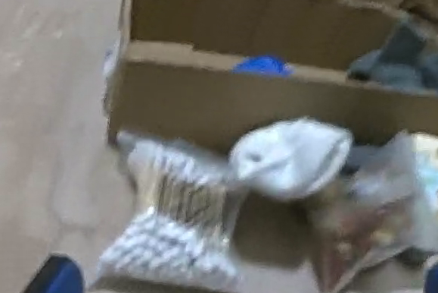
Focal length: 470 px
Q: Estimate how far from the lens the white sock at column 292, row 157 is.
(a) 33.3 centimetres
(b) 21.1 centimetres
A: b
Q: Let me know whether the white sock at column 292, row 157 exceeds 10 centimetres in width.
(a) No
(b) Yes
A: a
